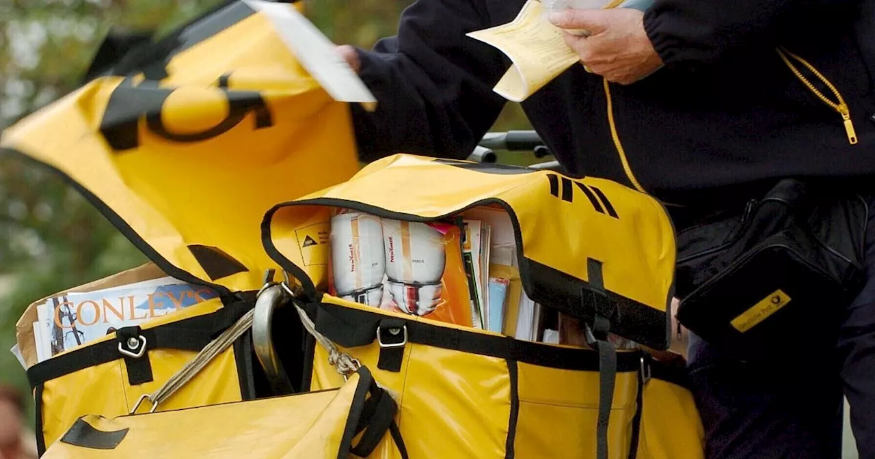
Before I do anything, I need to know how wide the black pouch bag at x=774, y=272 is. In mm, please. It's about 241 mm across.
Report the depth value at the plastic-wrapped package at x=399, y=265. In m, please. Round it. The depth is 1.64 m.
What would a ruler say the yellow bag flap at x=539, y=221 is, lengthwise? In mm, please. 433 mm, roughly.
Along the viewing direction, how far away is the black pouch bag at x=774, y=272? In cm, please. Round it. It's roughly 172 cm from the lens.
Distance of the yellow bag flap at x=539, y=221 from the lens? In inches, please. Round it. It's 63 in away.
